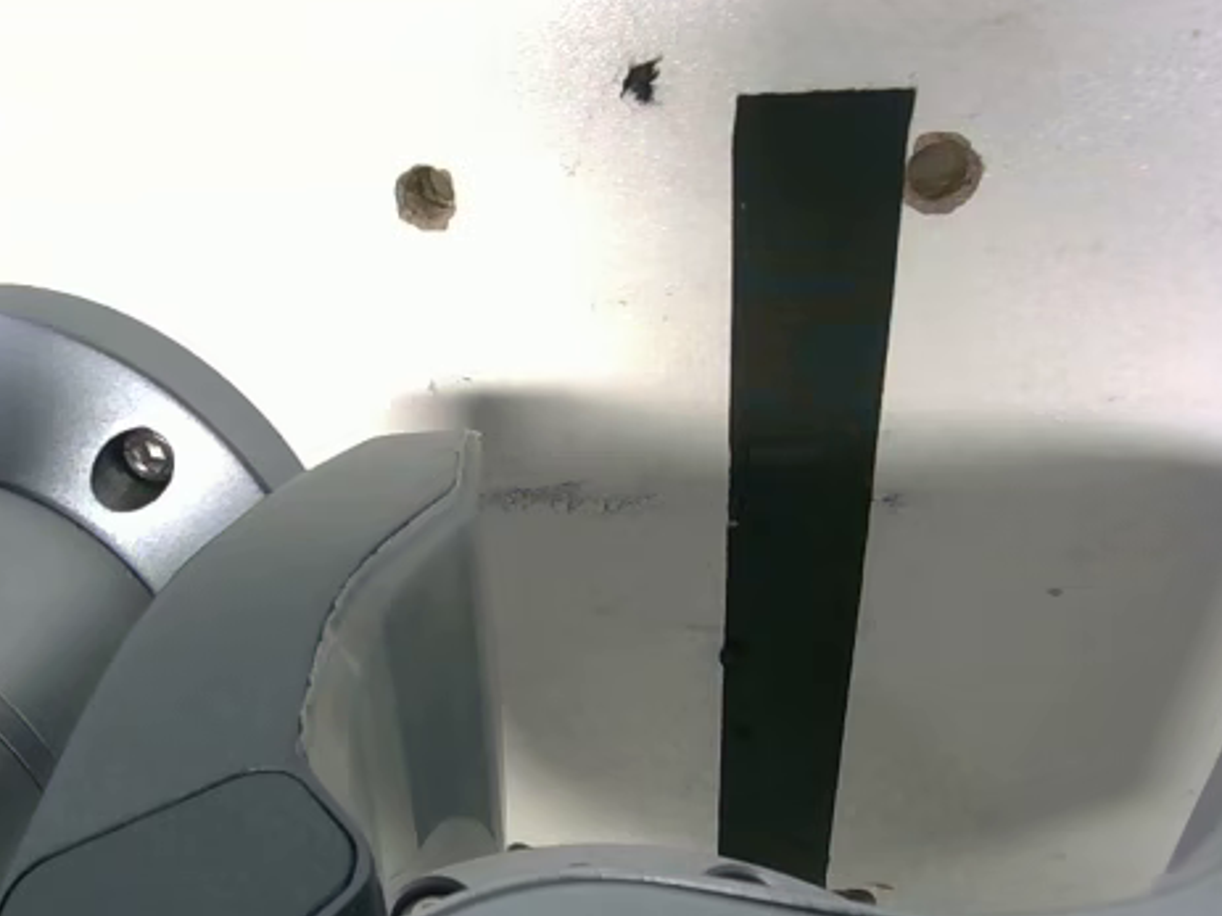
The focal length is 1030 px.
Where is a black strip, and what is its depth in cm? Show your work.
Pixel: (811, 471)
Edge pixels: (730, 473), (871, 487)
Size in the image = √((871 - 730)² + (487 - 473)²) = 142 px
Physical size ≈ 2.0 cm
Distance from the camera = focal length · physical size / size in the image = 1030 · 2.0 / 142 = 14.5 cm
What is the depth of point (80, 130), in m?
0.147
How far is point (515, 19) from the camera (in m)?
0.124
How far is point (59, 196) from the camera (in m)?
0.154
